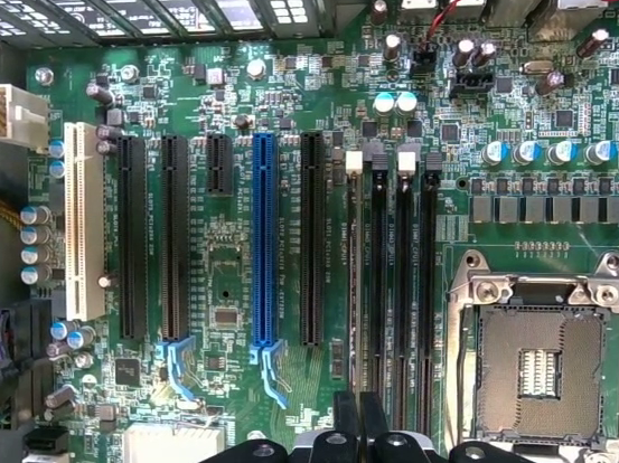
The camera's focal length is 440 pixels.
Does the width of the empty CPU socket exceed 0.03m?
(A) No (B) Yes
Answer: B
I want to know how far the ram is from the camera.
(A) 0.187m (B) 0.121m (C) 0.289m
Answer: A
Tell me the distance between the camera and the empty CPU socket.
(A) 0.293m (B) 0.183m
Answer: B
